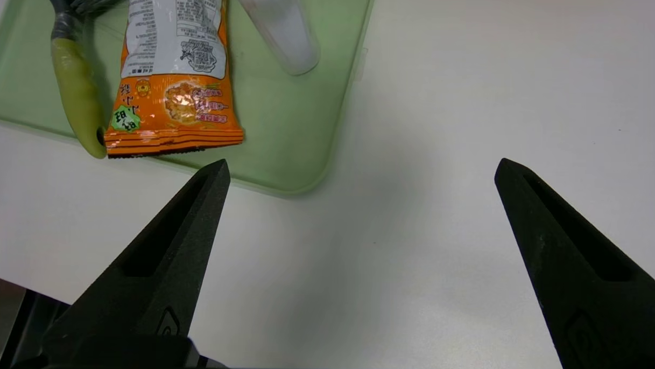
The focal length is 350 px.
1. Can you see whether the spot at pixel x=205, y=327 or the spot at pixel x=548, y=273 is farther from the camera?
The spot at pixel x=205, y=327
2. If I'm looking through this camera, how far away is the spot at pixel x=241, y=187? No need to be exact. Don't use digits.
Thirty centimetres
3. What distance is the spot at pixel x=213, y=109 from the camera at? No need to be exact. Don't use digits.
Twenty-eight centimetres
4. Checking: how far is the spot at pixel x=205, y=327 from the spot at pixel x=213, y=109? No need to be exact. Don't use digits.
Eighteen centimetres
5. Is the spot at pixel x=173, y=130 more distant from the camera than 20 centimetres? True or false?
True
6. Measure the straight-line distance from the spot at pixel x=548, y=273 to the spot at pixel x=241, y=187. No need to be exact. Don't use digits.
Twenty-five centimetres
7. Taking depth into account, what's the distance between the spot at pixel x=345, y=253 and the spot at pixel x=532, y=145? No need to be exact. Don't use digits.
Sixteen centimetres
